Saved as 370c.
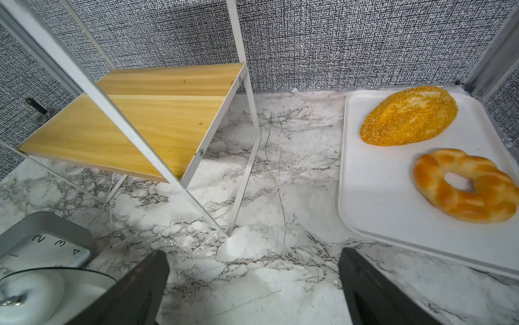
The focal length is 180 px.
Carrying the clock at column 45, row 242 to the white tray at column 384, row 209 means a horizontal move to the right in the frame.
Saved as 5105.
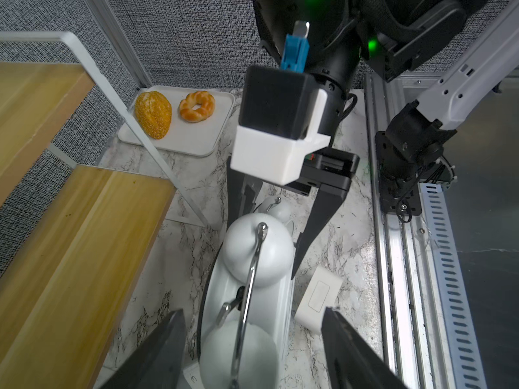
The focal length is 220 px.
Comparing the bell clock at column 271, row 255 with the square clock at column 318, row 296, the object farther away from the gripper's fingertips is the square clock.
